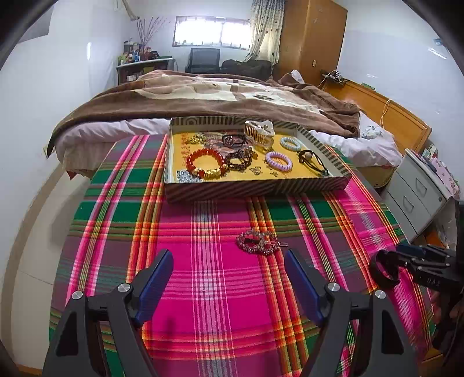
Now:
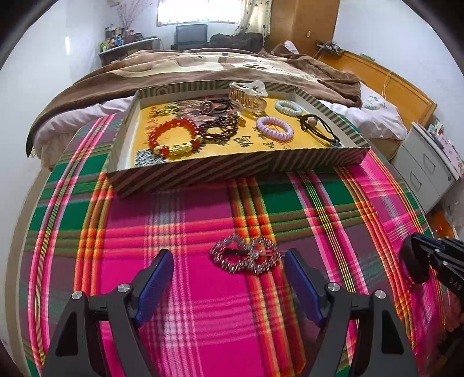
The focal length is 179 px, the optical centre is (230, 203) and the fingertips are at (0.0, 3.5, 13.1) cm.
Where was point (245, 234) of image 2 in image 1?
[257, 231]
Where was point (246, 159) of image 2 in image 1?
[258, 184]
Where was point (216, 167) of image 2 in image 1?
[238, 188]
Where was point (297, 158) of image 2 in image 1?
[293, 184]
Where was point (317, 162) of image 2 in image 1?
[308, 187]
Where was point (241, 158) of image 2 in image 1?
[255, 183]
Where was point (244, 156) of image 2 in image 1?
[257, 182]
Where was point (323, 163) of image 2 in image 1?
[313, 188]
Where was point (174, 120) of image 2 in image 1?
[204, 150]
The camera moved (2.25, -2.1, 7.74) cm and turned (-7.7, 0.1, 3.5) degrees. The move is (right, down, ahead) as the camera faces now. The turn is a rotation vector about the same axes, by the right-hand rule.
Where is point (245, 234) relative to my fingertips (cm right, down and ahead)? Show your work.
Same point in image 1: (257, 231)
Lens distortion: small
Without the rotation = (257, 231) rotated by (7.7, -0.1, -3.5) degrees = (257, 205)
Disparity in y = 205 - 234 = -29 px
Pixels from centre = 205 - 203 = 2 px
Depth = (focal length · move down - pixels from centre · move ahead) / disparity = (179 · (-2.1) - 2 · 7.74) / (-29) = (-375.9 - 15.48) / (-29) = -391.38 / (-29) = 13.5 cm
Right of the camera = (x - centre x) · depth / focal length = (245 - 230) · 13.5 / 179 = 1.1 cm
Down from the camera = (y - centre y) · depth / focal length = (234 - 203) · 13.5 / 179 = 2.3 cm
From the fingertips = (right, down, depth) - fingertips = (1.1, 2.3, 13.5) - (0.0, 3.5, 13.1) = (1.1, -1.2, 0.4) cm
If I closed now, would that point be between the fingertips? maybe
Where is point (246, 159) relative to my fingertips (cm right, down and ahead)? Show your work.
Same point in image 1: (258, 184)
Lens distortion: too large to triangulate
Depth ≈ 15.0 cm
Right of the camera = (x - centre x) · depth / focal length = (246 - 230) · 15.0 / 179 = 1.3 cm
Down from the camera = (y - centre y) · depth / focal length = (159 - 203) · 15.0 / 179 = -3.7 cm
From the fingertips = (right, down, depth) - fingertips = (1.3, -3.7, 15.0) - (0.0, 3.5, 13.1) = (1.3, -7.2, 1.9) cm
If I closed now, would that point be between the fingertips? no
